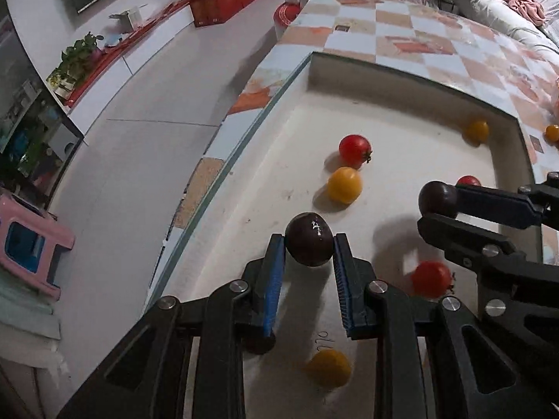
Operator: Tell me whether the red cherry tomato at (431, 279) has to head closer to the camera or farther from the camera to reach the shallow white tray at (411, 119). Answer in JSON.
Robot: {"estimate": "farther"}
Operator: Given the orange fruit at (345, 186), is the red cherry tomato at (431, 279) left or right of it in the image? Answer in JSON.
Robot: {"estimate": "right"}
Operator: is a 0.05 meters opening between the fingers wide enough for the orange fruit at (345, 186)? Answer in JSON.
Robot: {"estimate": true}
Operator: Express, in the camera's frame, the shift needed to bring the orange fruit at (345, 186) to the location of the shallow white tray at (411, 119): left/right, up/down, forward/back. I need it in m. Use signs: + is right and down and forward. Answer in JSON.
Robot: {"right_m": 0.070, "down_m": -0.057, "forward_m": 0.054}
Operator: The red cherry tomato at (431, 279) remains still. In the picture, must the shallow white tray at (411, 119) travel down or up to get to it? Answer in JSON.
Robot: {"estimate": "down"}
